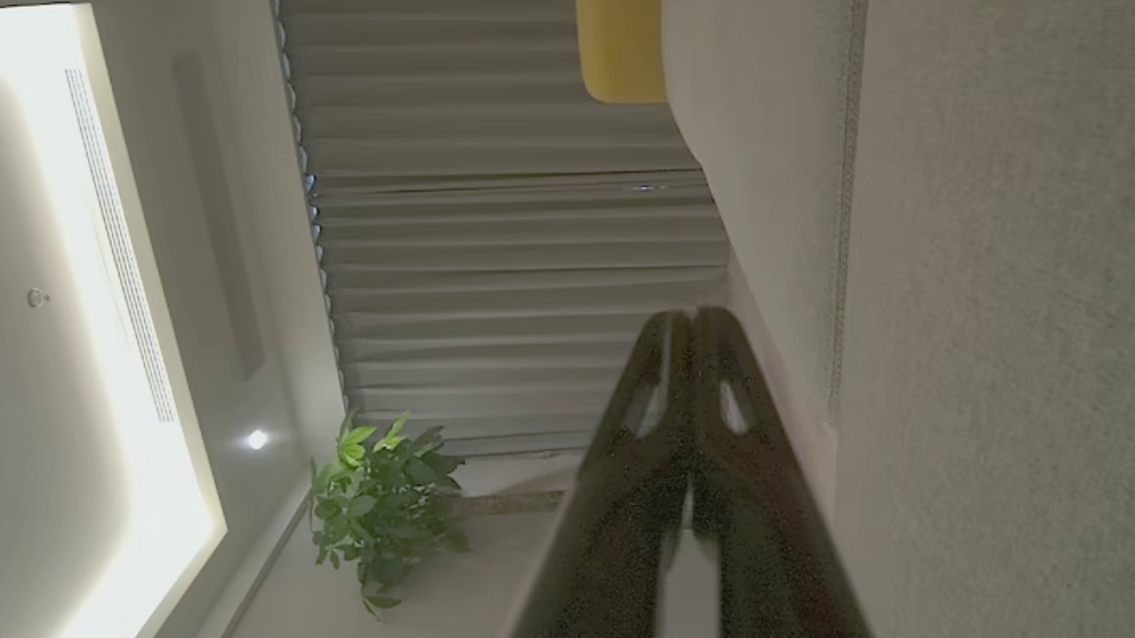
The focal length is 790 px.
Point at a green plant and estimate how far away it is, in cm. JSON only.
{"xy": [387, 485], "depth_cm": 336.5}
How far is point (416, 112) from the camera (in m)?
3.67
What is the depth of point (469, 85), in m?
3.63
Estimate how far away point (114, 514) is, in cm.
298.5
